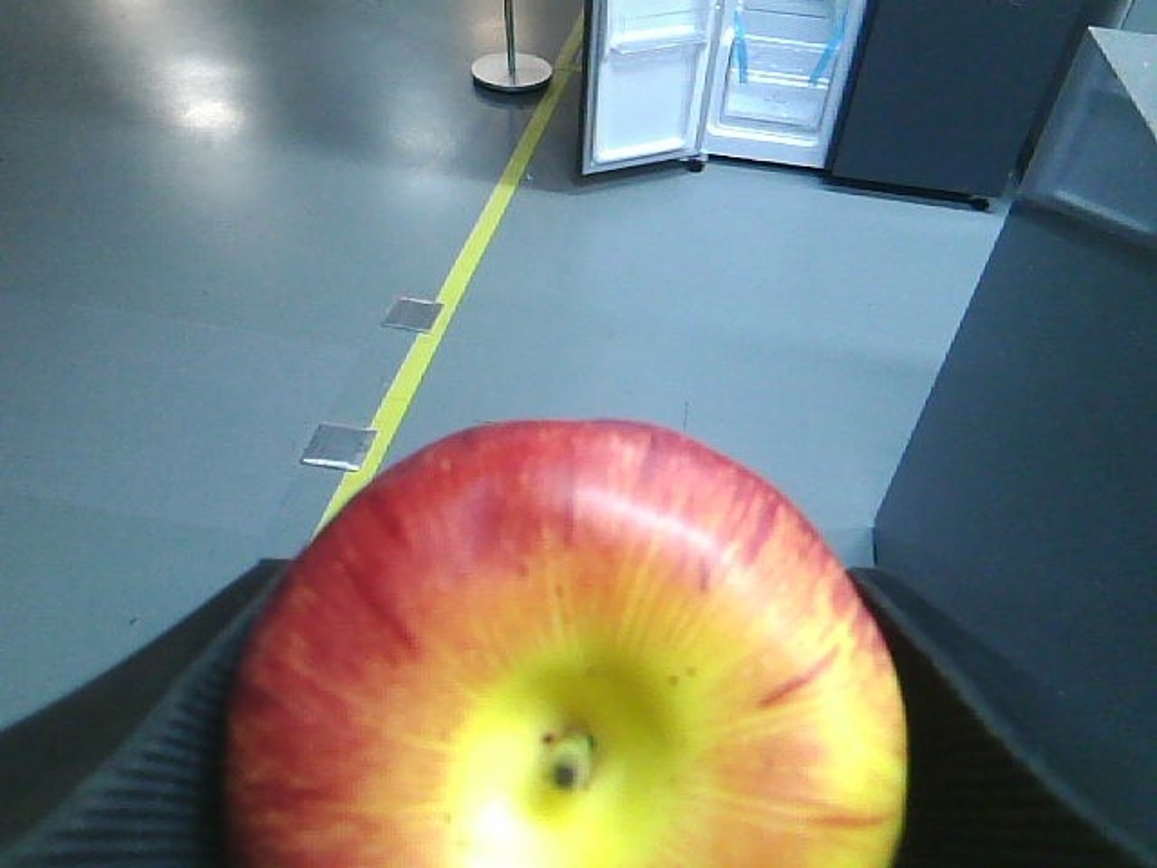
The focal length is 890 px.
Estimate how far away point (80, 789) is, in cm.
7.1
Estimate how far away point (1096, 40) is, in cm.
104.8
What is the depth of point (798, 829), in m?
0.084
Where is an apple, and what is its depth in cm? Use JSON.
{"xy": [563, 669], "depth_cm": 8.9}
